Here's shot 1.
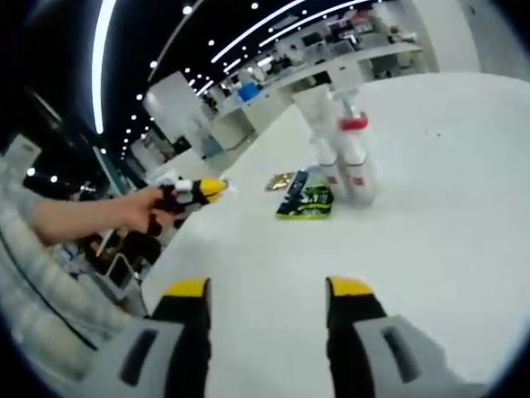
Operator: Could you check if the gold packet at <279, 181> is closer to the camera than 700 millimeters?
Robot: yes
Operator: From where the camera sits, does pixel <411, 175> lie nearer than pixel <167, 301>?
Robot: no
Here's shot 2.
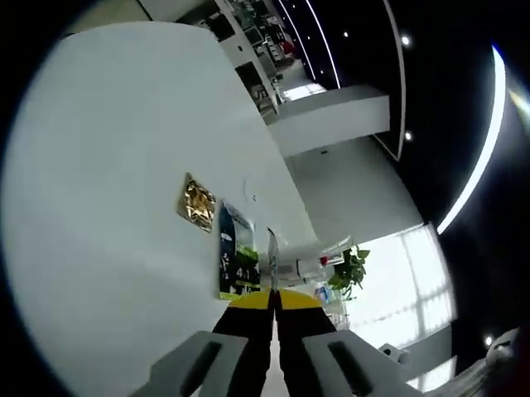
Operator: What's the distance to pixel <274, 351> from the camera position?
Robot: about 274 millimeters
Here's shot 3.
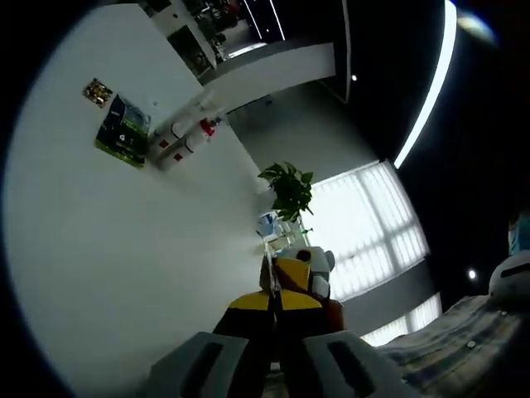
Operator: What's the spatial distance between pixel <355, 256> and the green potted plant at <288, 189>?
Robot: about 1725 millimeters
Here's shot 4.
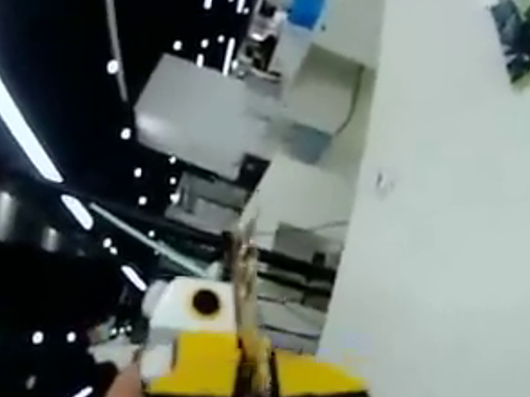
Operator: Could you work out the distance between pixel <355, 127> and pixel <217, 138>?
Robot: about 1832 millimeters
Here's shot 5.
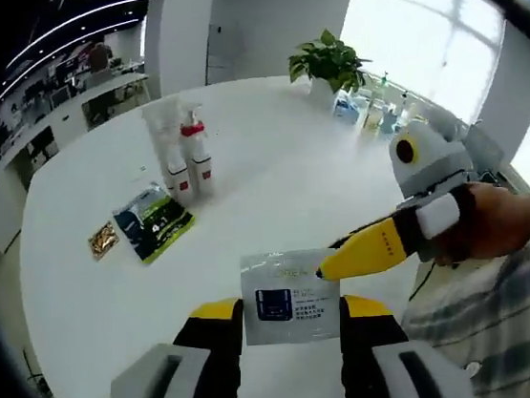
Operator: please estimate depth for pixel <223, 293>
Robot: about 246 millimeters
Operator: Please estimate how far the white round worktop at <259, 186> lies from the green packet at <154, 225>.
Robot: about 213 millimeters
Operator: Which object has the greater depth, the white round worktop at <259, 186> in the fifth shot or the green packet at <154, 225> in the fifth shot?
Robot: the white round worktop
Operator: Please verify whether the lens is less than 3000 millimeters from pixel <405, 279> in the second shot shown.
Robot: yes
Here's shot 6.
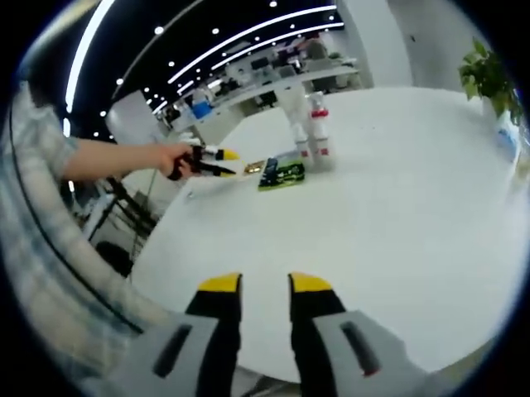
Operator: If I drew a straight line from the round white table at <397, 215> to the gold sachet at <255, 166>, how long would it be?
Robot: about 399 millimeters
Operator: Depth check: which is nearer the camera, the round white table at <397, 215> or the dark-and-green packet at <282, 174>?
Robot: the round white table
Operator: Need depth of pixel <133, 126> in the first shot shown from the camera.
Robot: about 4098 millimeters
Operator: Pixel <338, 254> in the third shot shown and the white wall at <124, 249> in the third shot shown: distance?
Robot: about 2406 millimeters
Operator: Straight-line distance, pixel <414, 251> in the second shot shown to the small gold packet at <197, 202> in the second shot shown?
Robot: about 2885 millimeters
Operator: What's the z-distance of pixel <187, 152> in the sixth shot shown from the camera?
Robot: about 405 millimeters
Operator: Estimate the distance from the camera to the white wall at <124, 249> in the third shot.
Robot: about 169 millimeters
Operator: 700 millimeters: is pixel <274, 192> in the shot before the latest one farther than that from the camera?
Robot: no
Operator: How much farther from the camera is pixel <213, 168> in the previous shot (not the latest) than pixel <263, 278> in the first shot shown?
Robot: 153 millimeters
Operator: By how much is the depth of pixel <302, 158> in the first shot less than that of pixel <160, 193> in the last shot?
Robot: 1330 millimeters
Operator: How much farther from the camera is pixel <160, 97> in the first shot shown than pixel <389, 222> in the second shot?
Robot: 1198 millimeters
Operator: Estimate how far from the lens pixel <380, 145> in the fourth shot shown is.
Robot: about 597 millimeters
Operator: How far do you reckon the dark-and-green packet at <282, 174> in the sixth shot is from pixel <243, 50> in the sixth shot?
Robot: about 5713 millimeters
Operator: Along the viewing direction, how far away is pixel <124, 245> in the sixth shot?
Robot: about 1237 millimeters
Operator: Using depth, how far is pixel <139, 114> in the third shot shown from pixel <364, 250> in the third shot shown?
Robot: about 2583 millimeters
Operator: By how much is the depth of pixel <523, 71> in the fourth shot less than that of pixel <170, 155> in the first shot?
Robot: 4484 millimeters
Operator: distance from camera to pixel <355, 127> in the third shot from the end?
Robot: about 3439 millimeters
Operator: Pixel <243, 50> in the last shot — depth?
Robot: about 3883 millimeters
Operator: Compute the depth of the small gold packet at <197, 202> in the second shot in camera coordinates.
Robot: about 213 millimeters
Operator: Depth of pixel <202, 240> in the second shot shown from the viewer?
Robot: about 206 millimeters
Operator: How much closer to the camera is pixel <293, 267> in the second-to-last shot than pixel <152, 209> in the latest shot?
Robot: 1626 millimeters
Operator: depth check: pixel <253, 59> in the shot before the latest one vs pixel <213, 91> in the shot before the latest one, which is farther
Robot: pixel <253, 59> in the shot before the latest one
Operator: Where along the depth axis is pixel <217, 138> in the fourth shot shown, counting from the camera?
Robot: about 4589 millimeters
